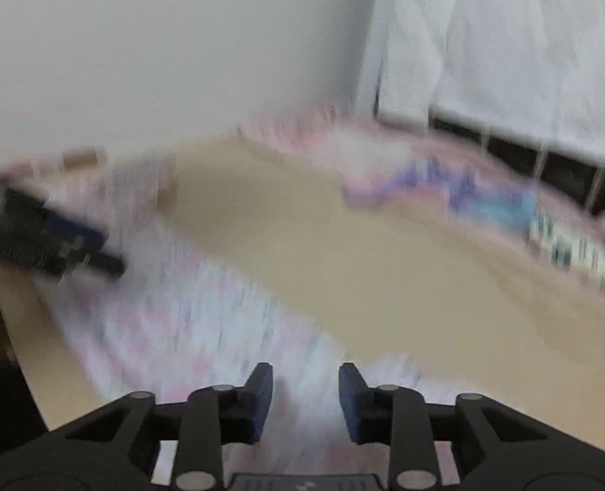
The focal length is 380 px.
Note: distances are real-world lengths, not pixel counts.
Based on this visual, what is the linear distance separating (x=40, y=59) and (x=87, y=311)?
0.408m

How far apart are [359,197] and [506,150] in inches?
16.86

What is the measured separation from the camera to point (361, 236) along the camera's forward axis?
1.391ft

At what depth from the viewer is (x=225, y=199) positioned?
0.456 meters

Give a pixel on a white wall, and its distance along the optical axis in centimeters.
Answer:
(158,40), 52.1 centimeters

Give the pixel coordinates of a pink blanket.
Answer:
(486,175)

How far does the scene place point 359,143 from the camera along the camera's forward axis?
0.667 meters

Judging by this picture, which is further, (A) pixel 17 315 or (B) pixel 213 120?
(B) pixel 213 120

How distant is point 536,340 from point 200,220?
0.364 metres

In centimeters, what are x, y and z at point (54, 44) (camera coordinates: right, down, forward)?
(-34.8, -29.5, 39.4)

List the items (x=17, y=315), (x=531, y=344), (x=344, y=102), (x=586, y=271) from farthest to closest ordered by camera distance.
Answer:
(x=344, y=102) > (x=586, y=271) > (x=531, y=344) > (x=17, y=315)

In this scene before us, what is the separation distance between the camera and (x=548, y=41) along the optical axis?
0.520 meters

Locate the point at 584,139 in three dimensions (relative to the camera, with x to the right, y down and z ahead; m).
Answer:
(0.486, -0.201, 0.507)

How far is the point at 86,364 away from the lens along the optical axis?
20.1 centimetres

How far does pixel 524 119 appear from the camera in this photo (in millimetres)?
601

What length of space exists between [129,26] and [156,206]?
1.060ft

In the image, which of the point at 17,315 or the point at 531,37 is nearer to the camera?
the point at 17,315

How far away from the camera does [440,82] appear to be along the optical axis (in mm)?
680

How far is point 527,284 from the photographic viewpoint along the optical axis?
39.3 cm
